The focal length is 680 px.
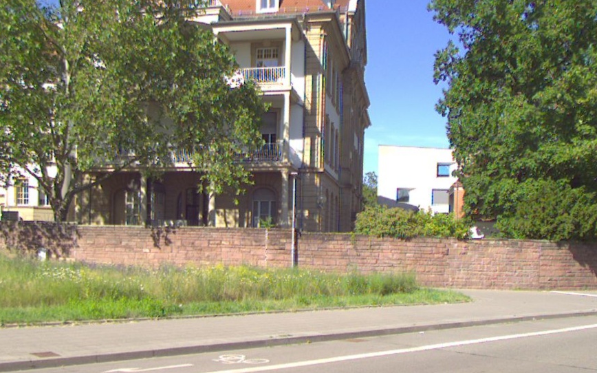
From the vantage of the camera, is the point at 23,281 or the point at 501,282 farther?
the point at 501,282

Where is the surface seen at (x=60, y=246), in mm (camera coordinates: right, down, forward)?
(-11289, 2674, 31394)

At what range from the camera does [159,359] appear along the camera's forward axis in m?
9.78

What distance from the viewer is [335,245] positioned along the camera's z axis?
3024 cm

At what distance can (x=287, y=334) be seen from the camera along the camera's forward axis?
12381 millimetres

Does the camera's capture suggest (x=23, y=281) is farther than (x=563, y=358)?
Yes

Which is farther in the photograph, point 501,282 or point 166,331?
point 501,282

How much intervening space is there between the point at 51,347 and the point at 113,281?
580 cm

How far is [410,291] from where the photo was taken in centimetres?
2197

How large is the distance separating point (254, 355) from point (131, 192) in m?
33.3

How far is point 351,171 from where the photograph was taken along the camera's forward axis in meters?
54.1

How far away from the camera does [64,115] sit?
27885mm

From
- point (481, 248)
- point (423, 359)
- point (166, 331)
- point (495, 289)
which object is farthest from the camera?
point (481, 248)

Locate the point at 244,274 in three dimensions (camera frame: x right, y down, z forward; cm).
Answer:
(-160, 248, 1985)

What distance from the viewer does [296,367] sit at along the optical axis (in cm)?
938

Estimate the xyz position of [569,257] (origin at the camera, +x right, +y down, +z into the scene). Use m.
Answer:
(12.77, 3.30, 33.85)

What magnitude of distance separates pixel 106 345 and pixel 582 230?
29087 mm

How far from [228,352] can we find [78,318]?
3.55m

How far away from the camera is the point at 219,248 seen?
3019 cm

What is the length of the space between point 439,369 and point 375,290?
11.9 meters

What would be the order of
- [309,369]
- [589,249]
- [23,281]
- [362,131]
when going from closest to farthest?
[309,369], [23,281], [589,249], [362,131]

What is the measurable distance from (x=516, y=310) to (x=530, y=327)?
12.5 feet

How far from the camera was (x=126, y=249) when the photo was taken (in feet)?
101
